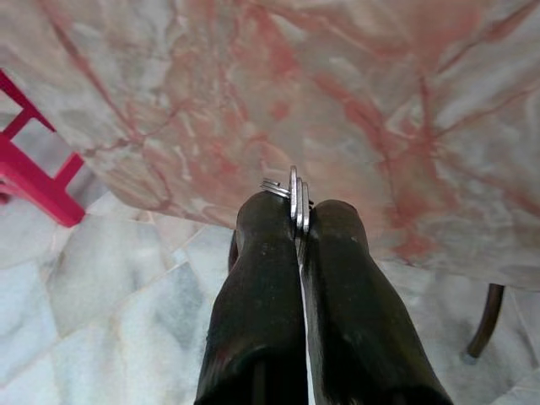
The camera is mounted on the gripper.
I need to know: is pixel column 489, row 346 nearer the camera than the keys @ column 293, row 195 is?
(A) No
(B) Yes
A
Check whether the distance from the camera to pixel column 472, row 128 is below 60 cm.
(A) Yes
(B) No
A
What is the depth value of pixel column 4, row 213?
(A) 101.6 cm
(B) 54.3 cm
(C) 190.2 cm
A
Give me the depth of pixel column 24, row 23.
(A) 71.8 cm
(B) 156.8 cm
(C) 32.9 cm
C
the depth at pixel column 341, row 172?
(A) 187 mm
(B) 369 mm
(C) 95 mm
B
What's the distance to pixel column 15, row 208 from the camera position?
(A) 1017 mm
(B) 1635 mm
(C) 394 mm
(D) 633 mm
A
